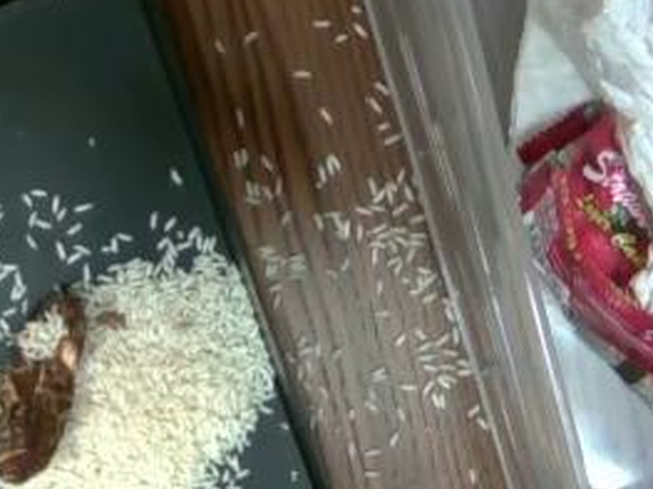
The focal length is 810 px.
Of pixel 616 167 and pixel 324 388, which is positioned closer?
pixel 616 167

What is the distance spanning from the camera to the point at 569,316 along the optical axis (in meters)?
0.28

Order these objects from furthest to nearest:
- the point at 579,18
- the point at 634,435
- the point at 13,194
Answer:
the point at 634,435 → the point at 13,194 → the point at 579,18

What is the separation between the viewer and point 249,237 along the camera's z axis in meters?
0.30

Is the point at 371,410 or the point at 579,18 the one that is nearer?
the point at 579,18

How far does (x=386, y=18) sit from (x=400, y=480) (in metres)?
0.17

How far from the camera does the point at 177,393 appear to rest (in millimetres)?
305

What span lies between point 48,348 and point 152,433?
0.175 ft

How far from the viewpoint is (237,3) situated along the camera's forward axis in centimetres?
29.3

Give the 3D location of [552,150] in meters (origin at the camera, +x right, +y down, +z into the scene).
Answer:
(0.071, -0.030, 0.276)

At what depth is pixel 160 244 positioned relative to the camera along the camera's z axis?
11.81 inches

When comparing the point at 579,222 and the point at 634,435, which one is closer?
the point at 579,222

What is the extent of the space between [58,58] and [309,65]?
0.09 meters

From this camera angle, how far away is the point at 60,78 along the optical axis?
29.0cm

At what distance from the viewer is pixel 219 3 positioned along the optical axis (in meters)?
0.29

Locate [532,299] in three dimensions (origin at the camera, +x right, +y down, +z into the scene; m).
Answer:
(0.066, 0.018, 0.278)

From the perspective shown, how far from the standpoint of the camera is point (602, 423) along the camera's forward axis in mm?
319

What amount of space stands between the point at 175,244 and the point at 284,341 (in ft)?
0.18

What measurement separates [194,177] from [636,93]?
0.485 feet

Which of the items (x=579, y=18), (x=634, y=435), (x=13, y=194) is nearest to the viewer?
(x=579, y=18)

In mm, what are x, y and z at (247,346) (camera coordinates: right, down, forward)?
(-31, 39, 307)

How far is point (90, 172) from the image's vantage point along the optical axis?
29.5 centimetres

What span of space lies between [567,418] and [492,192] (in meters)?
0.10
